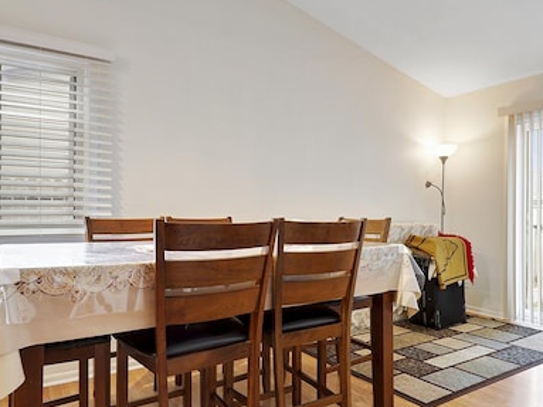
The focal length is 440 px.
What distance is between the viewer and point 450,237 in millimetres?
3976

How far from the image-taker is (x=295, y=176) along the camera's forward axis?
11.9ft

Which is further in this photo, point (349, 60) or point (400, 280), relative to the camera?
point (349, 60)

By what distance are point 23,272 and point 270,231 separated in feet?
2.46

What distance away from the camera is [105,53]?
2.77 metres

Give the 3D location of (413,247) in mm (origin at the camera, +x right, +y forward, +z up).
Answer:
(1274, 3929, -395)

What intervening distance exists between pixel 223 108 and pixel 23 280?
87.6 inches

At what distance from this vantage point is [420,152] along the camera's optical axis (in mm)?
4531

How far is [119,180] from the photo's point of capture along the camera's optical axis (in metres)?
2.86

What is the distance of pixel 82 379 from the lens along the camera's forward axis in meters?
1.91

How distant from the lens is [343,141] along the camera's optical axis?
3971 millimetres

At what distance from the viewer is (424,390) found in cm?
248

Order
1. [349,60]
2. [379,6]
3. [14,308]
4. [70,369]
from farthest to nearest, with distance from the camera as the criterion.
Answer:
[349,60] → [379,6] → [70,369] → [14,308]

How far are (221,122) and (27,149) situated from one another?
127 cm

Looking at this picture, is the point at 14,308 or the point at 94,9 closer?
the point at 14,308

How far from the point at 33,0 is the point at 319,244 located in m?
2.23

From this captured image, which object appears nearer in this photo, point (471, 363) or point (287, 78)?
point (471, 363)

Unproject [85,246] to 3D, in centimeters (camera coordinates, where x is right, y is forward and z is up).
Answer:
(-85, 203, -20)

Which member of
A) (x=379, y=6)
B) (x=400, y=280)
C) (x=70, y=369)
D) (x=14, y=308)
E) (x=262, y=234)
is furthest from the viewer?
(x=379, y=6)

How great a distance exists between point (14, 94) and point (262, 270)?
1957mm

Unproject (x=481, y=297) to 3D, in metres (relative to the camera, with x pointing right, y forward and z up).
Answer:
(2.06, 4.28, -0.92)

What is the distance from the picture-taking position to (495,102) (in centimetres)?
420
